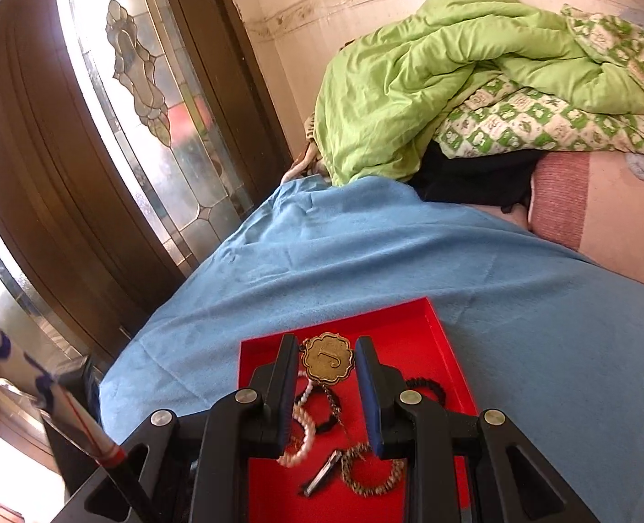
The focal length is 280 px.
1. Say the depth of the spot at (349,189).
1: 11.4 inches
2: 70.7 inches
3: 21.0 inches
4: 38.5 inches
3
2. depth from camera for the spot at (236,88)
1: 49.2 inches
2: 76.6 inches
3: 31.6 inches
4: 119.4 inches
3
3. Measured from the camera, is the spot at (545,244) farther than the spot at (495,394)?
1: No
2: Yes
2
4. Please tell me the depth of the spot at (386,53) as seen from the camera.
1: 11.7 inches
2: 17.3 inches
2
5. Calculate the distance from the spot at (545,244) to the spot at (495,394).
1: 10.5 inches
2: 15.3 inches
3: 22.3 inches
1
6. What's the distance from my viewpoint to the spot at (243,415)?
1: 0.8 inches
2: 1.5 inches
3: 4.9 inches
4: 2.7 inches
4
